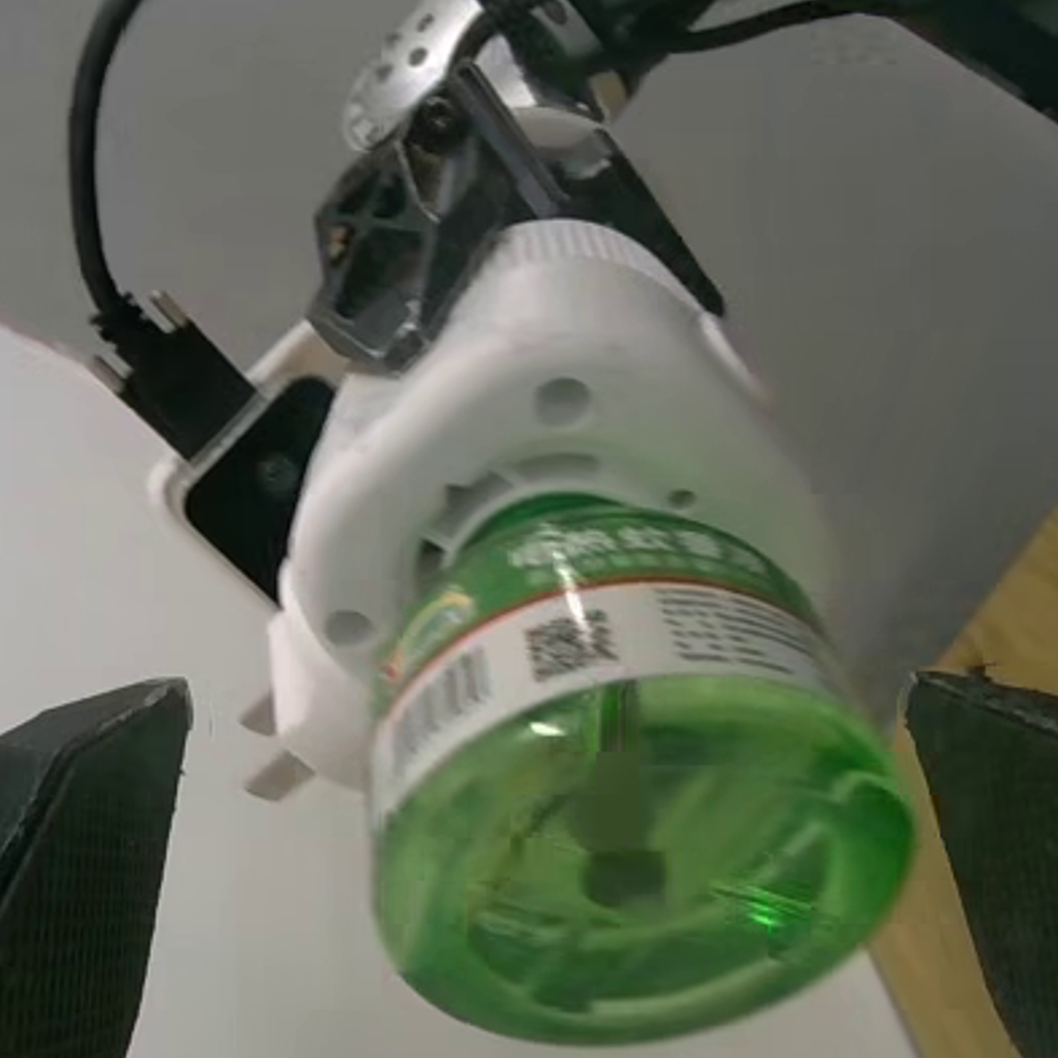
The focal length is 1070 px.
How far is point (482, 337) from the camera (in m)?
0.116
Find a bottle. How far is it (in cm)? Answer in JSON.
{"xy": [648, 691], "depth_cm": 8.2}
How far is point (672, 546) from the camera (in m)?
0.097
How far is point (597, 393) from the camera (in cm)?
11.4
